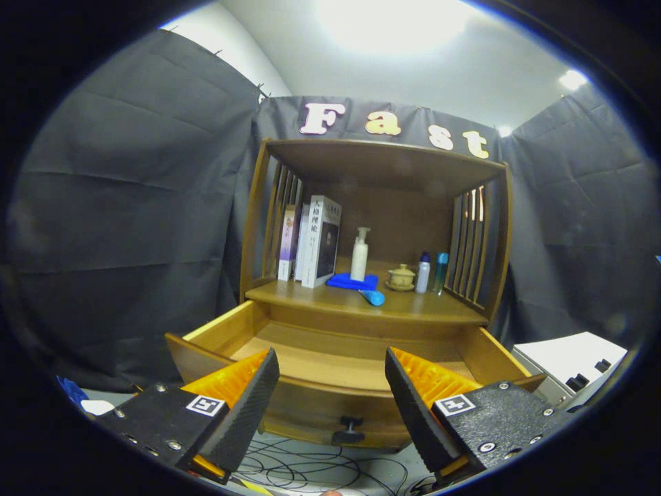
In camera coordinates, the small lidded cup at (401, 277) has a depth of 0.60 meters.
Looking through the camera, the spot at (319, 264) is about 0.57 meters away.
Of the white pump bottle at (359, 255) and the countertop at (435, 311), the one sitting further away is the white pump bottle.
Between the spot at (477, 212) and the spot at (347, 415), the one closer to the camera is the spot at (347, 415).
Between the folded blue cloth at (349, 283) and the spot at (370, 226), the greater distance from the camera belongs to the spot at (370, 226).
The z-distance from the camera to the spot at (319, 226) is 0.55 meters.
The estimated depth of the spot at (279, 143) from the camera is 0.43 meters.
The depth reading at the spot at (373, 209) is 0.73 meters.
